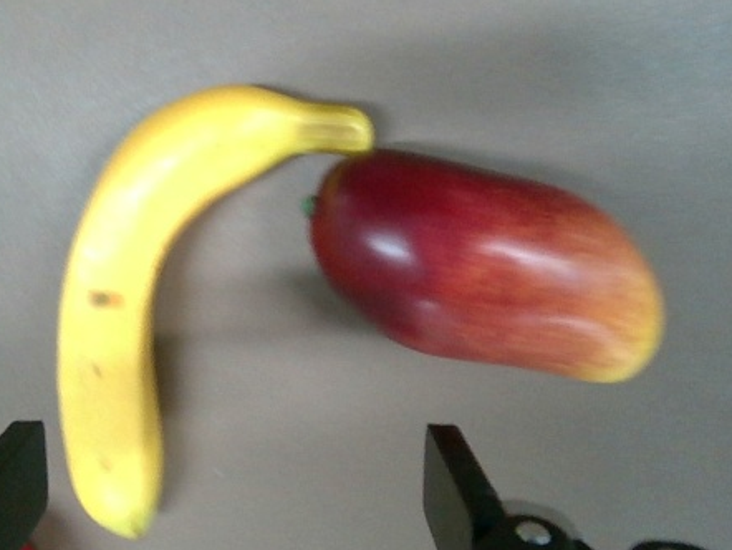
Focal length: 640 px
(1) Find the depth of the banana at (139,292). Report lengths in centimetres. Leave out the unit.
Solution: 22.9
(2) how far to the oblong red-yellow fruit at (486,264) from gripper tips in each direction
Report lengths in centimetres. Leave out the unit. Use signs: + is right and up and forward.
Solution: [7.3, 4.5, 3.1]
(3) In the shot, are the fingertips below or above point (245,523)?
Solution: above
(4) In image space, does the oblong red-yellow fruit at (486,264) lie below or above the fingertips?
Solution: above
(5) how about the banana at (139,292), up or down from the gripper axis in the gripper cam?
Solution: up
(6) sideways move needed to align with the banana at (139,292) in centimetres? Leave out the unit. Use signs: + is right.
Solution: -3.8
